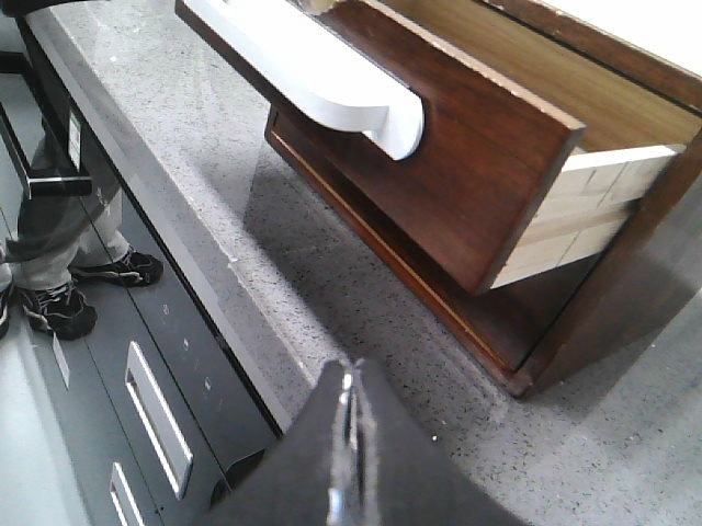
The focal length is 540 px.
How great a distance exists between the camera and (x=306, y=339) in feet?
1.089

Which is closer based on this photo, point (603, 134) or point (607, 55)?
point (607, 55)

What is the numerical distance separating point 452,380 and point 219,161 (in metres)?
0.273

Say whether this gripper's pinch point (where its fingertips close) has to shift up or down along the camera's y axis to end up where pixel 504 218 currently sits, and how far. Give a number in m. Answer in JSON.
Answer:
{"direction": "up", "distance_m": 0.044}

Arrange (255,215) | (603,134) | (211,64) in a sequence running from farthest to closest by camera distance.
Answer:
1. (211,64)
2. (255,215)
3. (603,134)

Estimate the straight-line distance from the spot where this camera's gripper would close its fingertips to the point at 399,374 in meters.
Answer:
0.221

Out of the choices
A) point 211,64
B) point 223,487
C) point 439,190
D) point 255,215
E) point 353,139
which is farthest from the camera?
point 211,64

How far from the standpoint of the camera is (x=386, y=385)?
98mm

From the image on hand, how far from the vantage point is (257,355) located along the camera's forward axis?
34.4cm

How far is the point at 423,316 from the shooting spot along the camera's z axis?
38.5 cm

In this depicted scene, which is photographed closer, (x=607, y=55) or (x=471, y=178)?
(x=471, y=178)

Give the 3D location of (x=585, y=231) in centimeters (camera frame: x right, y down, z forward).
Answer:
(10.8, -0.9, 25.4)

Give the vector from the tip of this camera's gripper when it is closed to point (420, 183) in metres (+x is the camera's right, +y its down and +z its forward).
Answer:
(0.028, -0.061, 0.116)

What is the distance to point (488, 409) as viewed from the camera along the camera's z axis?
1.089 feet

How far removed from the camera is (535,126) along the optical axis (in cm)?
18.7

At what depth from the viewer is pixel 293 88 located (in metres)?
0.232

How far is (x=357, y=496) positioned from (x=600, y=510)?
0.848 feet

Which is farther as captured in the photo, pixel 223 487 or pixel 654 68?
pixel 223 487

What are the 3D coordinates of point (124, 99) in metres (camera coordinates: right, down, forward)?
(-0.215, -0.142, 0.505)

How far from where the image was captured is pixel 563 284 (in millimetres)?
307

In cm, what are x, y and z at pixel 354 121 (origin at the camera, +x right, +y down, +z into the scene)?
(0.0, -5.5, 22.6)

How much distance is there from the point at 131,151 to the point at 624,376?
0.445 m

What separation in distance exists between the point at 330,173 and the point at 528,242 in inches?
10.45

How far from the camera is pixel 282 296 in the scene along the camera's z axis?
35.6 cm

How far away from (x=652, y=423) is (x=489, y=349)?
12.9 cm

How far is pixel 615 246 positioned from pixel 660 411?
6.93 inches

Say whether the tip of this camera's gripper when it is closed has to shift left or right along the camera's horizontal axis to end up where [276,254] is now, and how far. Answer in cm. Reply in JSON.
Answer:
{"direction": "left", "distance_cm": 5.8}
